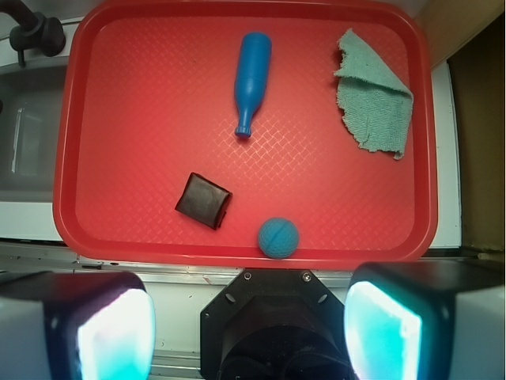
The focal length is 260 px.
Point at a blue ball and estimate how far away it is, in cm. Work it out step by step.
Location: (278, 238)
Edge pixels: (258, 238), (299, 238)
Size in the image = 299 - 258 = 41 px
True size ≈ 4.1 cm
Depth = focal length × true size / size in the image = 260 × 4.1 / 41 = 26.0 cm
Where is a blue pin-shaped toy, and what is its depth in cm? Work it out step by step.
Location: (253, 81)
Edge pixels: (235, 82), (265, 87)
Size in the image = √((265 - 235)² + (87 - 82)²) = 30 px
True size ≈ 3.2 cm
Depth = focal length × true size / size in the image = 260 × 3.2 / 30 = 27.7 cm
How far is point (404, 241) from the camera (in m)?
0.280
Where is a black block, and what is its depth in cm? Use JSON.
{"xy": [203, 200], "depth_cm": 25.9}
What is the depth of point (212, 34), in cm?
29.6
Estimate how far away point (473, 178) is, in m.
0.276
